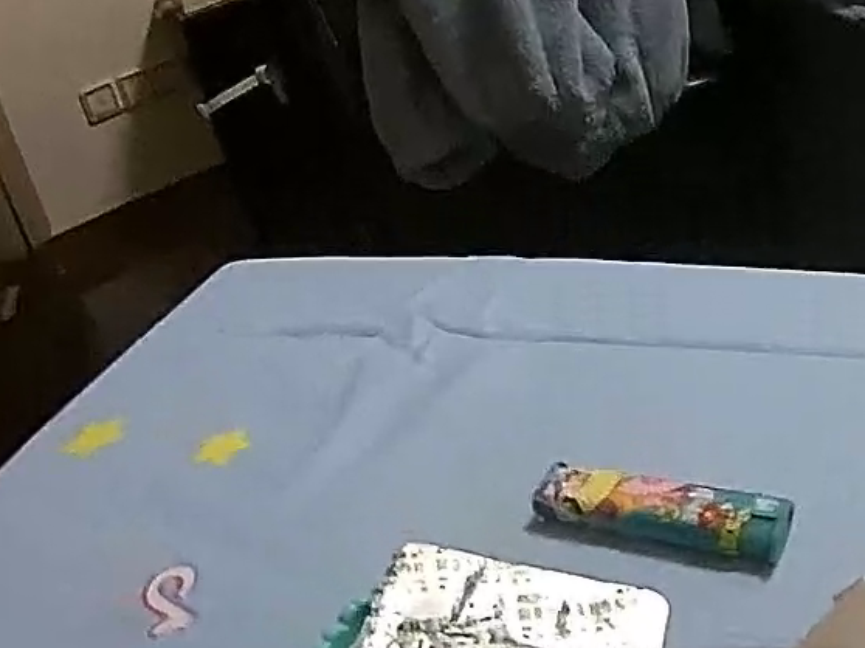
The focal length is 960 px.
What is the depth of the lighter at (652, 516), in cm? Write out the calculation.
Physical size ≈ 8.0 cm
Edges: (534, 495), (786, 540)
Size in the image = √((786 − 534)² + (540 − 495)²) = 256 px
Distance = focal length × physical size ÷ size in the image = 960 × 8.0 ÷ 256 = 30.0 cm
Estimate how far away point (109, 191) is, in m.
1.987
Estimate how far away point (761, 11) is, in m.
0.799
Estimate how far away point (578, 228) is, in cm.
86.9
